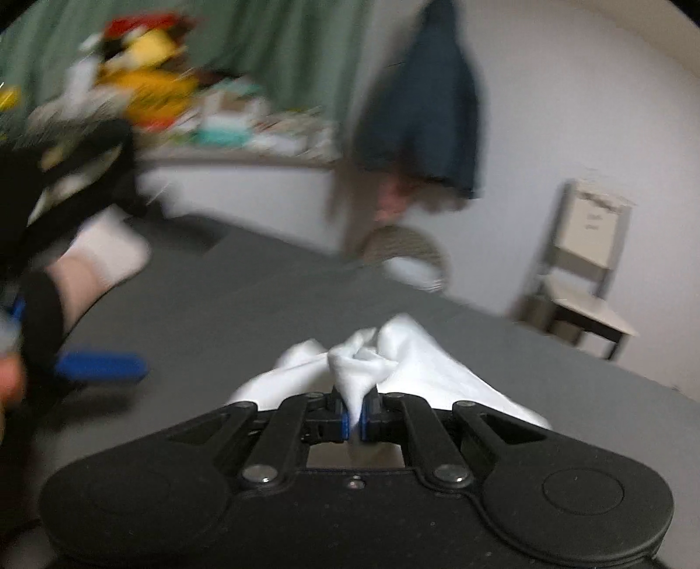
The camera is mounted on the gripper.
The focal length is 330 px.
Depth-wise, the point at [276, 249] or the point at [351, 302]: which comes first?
The point at [351, 302]
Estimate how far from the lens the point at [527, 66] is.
Approximately 108.5 cm
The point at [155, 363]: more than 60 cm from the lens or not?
Nope
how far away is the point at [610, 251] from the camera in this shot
Approximately 120.1 cm
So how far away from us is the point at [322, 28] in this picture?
Approximately 92.4 cm
